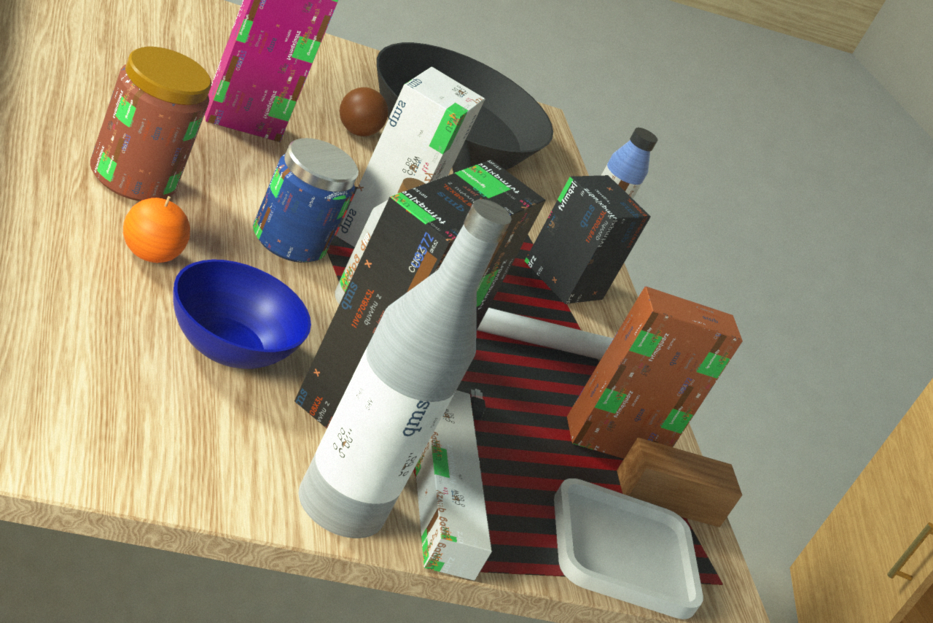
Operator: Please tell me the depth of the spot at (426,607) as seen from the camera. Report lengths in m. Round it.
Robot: 2.2 m
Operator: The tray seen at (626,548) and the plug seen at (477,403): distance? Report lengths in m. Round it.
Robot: 0.2 m
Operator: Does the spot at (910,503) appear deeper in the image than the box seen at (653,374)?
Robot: Yes
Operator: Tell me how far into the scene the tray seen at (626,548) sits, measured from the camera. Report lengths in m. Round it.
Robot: 1.3 m
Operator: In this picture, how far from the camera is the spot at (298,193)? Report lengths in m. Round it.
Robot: 1.4 m
